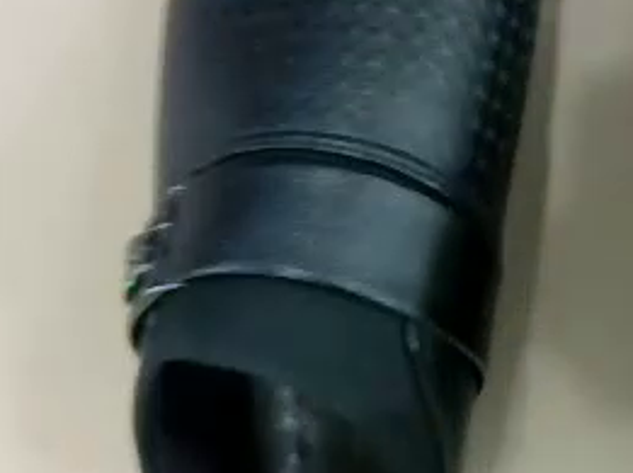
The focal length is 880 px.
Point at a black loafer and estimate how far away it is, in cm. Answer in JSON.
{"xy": [316, 265], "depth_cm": 14.6}
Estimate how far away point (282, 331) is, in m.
0.144
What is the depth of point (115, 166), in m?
0.247
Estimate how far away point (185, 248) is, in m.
0.155
